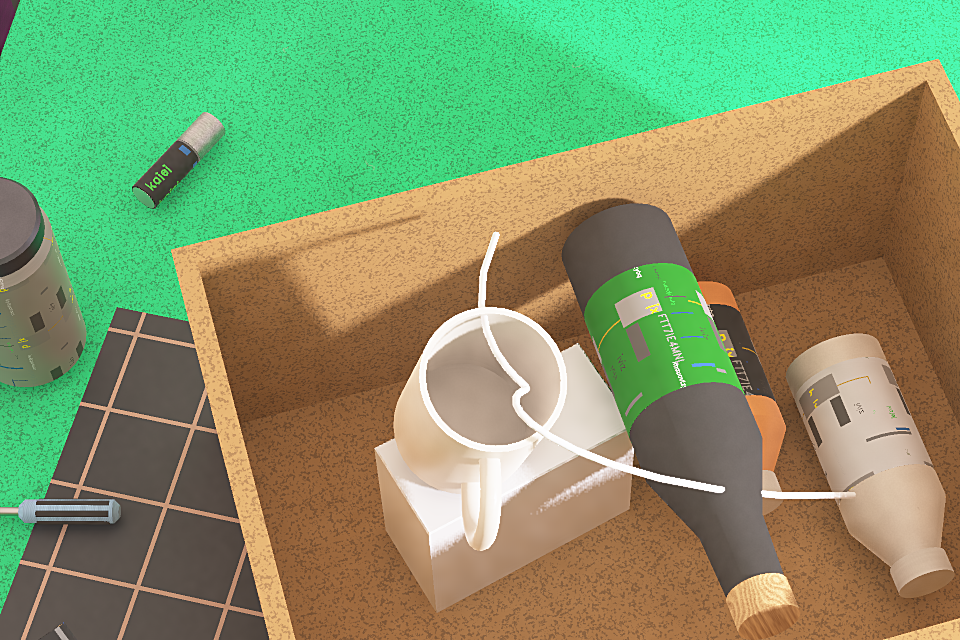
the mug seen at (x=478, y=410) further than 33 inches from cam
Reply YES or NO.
YES
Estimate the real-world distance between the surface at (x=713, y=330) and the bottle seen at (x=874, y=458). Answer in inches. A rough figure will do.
About 5 inches apart.
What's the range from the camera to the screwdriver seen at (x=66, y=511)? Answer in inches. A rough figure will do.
47 inches.
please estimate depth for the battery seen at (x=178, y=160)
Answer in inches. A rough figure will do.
The camera is 51 inches from the battery seen at (x=178, y=160).
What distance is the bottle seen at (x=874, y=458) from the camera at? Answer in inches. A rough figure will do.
45 inches or so.
